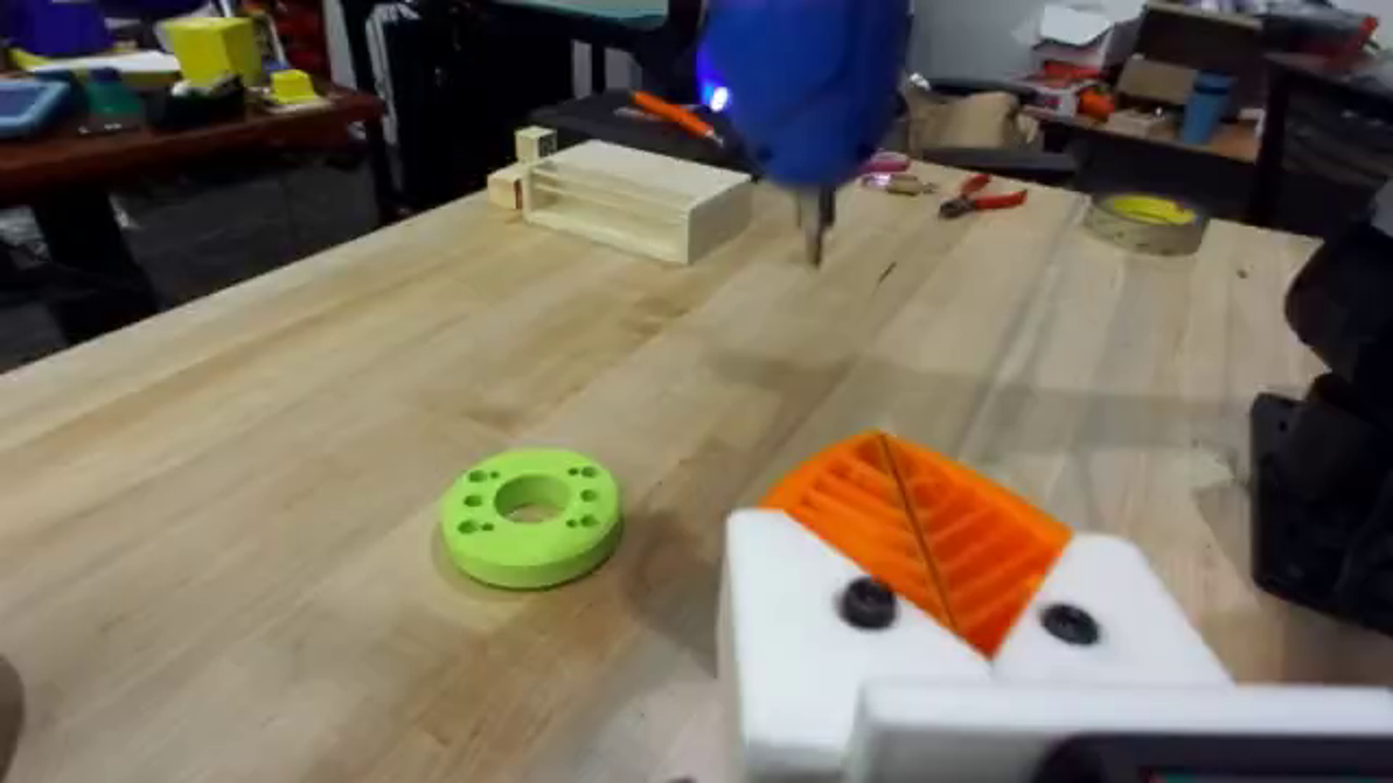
Q: distance between the pale wooden box at [632, 201] and the lime-green disc at [529, 516]? 37.4 centimeters
What is the true length of the pale wooden box at [632, 201], not its size in pixels? 21.3 centimeters
How far away does the lime-green disc at [529, 516] sit from the point where this was shot? 40.7 centimeters
